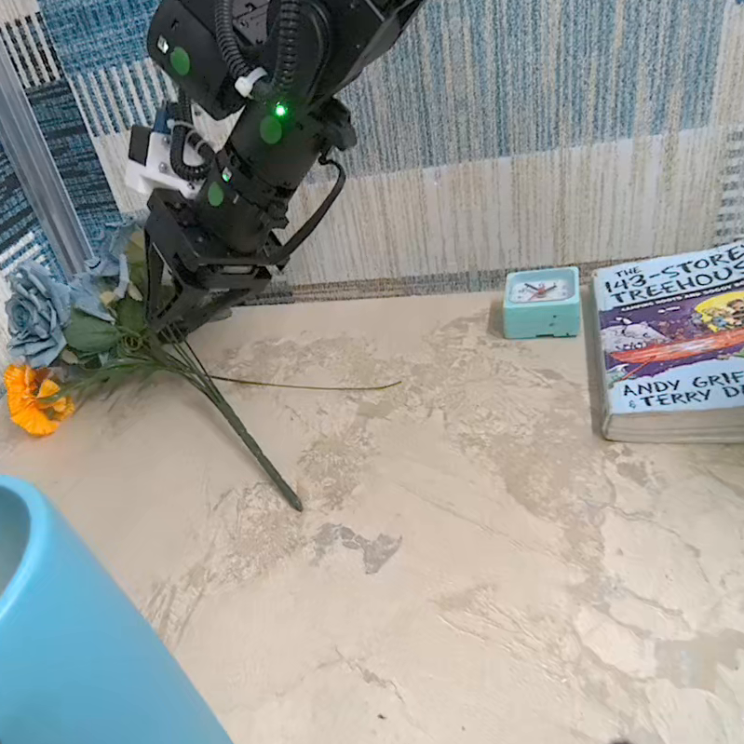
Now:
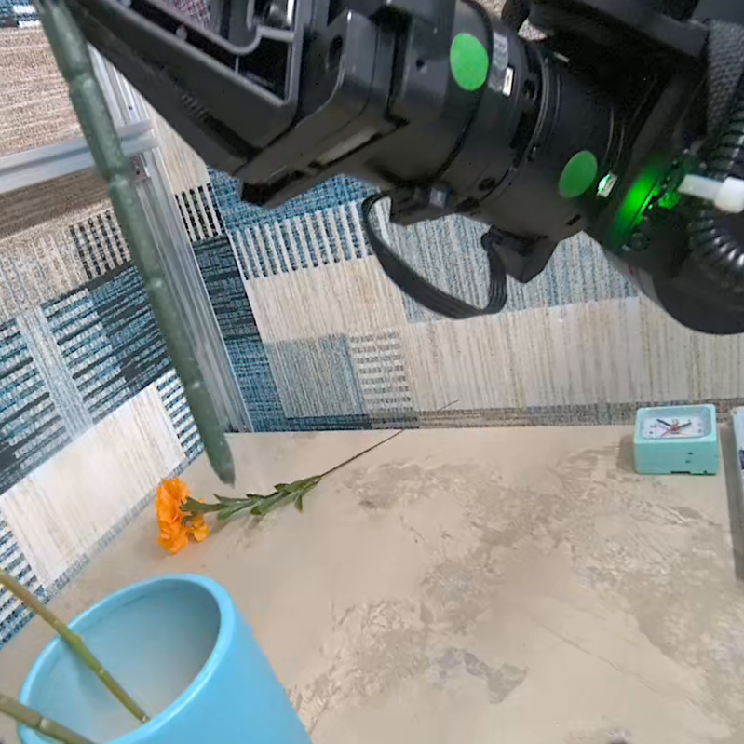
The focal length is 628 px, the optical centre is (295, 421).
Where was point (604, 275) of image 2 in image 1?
[479, 132]
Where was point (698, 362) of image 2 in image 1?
[563, 225]
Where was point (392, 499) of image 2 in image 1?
[266, 377]
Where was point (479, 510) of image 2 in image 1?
[354, 384]
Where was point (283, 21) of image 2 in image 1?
moved
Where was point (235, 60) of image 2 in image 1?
moved
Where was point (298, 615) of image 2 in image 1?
[169, 504]
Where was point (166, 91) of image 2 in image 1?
moved
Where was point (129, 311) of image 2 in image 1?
out of view
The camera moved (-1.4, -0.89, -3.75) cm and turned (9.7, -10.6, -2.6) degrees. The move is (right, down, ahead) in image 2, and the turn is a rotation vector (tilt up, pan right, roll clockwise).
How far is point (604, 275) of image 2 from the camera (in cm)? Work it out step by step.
In image 1: (479, 132)
Lens distortion: small, but non-square pixels can throw off triangulation
Depth ~ 61.6 cm
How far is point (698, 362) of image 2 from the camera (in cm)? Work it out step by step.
In image 1: (563, 225)
Lens distortion: small, but non-square pixels can throw off triangulation
Depth ~ 61.4 cm
